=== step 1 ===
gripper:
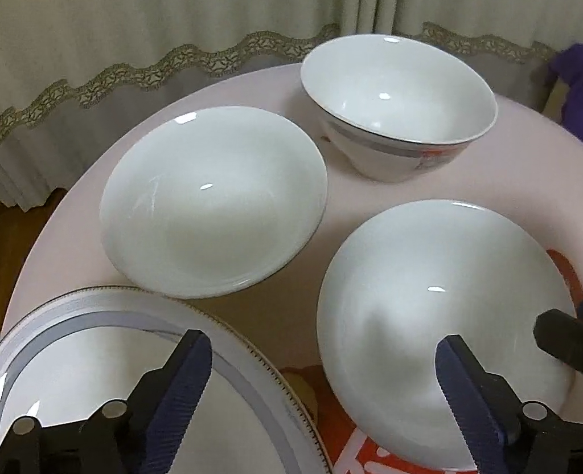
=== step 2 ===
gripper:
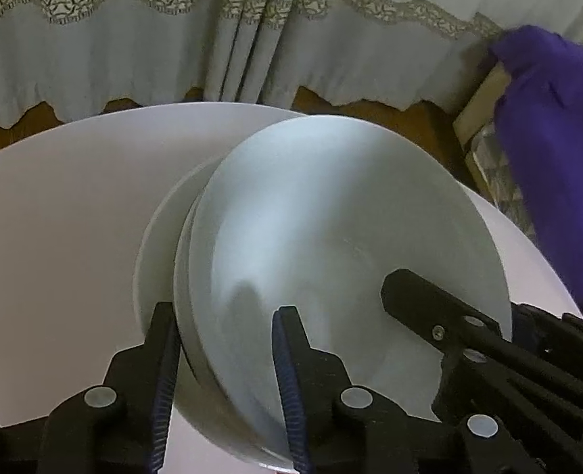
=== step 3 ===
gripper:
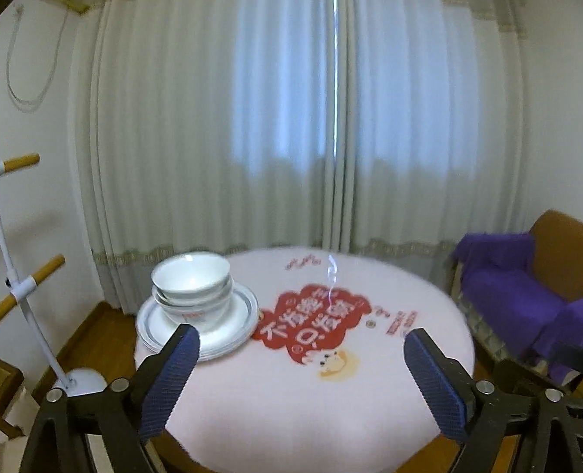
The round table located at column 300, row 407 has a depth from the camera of 11.6 inches.
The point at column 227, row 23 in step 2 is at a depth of 31.0 inches.
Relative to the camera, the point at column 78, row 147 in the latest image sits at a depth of 41.2 inches.
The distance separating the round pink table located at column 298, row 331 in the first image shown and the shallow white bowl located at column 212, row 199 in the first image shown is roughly 5.0 inches.
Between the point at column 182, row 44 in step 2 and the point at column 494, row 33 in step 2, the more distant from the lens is the point at column 494, row 33 in step 2.
